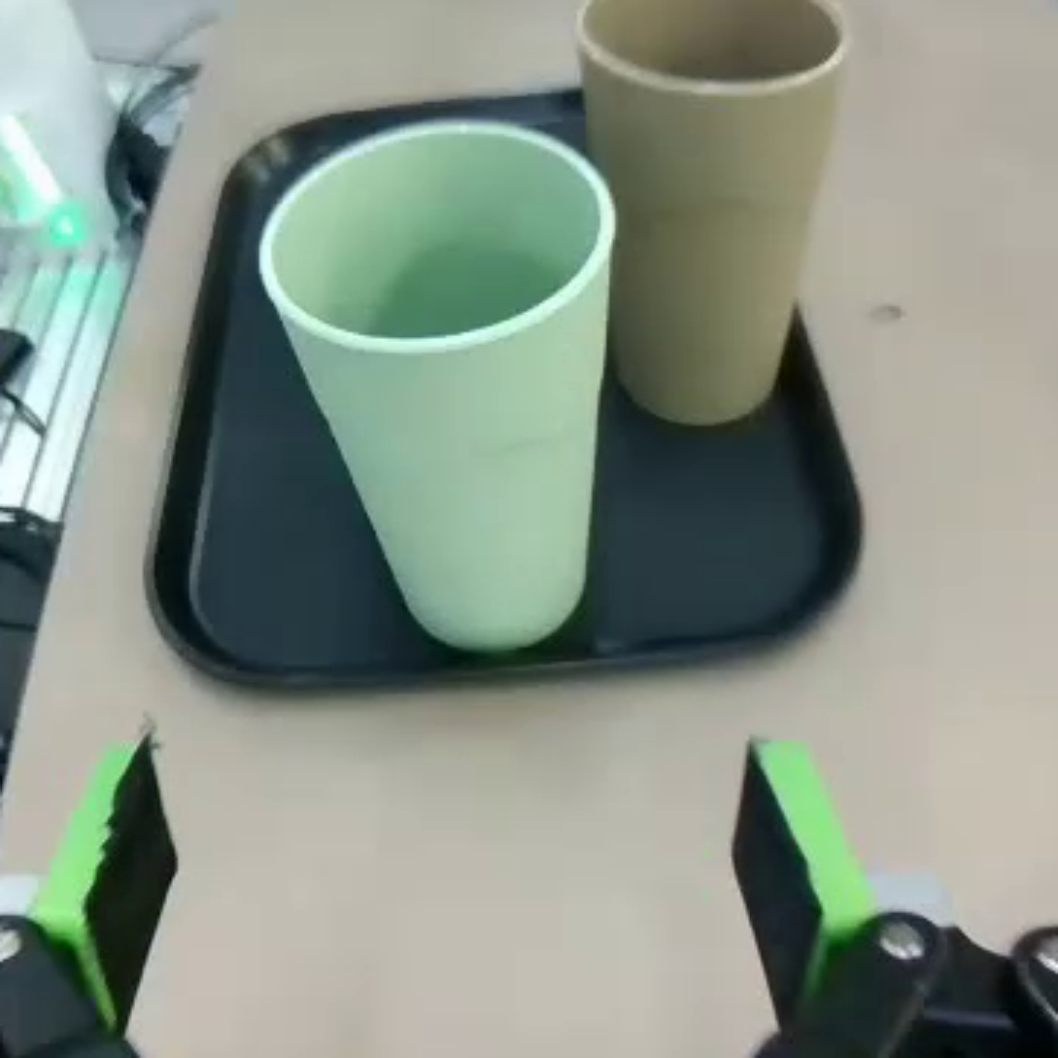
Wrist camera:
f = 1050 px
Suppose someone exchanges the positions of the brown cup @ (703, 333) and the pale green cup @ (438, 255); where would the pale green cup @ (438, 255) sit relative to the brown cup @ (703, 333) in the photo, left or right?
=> Right
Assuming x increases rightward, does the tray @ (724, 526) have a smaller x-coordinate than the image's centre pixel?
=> No
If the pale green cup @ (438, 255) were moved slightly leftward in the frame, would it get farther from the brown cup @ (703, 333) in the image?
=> Yes
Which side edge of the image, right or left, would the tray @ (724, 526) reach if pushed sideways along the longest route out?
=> Left
